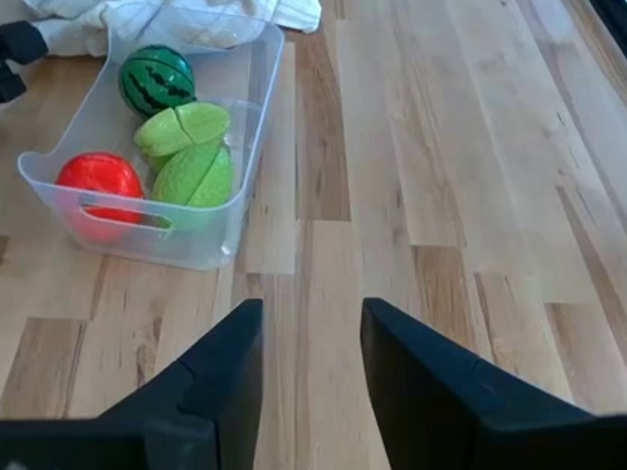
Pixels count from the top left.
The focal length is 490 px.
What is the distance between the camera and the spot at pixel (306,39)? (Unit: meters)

0.507 meters

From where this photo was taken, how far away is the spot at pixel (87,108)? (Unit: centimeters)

39.1 centimeters

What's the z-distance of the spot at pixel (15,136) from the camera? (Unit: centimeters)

38.4 centimeters

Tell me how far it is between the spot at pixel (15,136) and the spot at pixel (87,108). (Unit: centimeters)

6.5 centimeters

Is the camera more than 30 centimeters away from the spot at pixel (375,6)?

Yes

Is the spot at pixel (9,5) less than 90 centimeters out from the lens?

Yes

